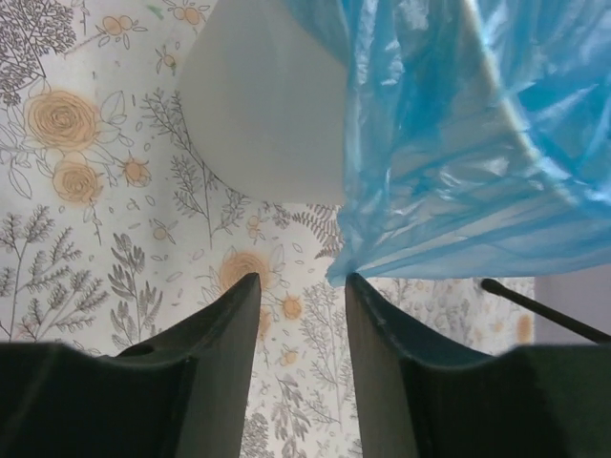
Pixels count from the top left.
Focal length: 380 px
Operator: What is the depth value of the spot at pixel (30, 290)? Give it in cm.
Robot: 24
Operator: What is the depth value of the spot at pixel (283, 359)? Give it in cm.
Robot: 34
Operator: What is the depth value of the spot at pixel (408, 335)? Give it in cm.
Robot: 9
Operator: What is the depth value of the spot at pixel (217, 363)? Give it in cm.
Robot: 8
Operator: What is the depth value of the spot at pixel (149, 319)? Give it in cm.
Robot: 28
